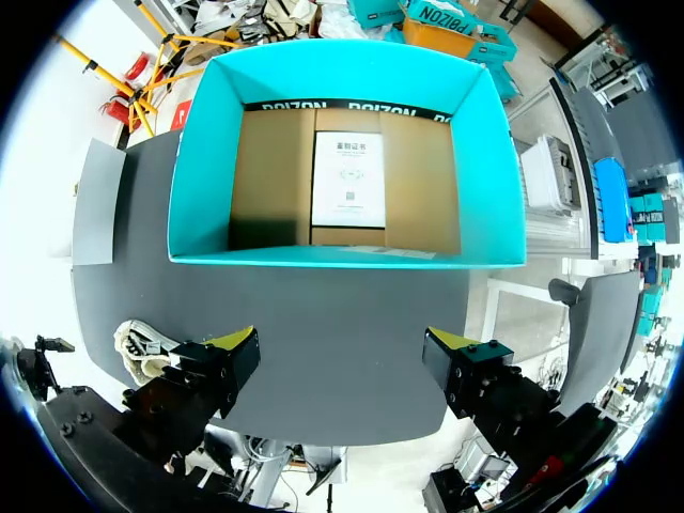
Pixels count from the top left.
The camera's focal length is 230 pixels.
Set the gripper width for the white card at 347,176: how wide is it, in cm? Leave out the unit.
11.3

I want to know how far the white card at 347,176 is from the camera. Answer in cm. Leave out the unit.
34.7

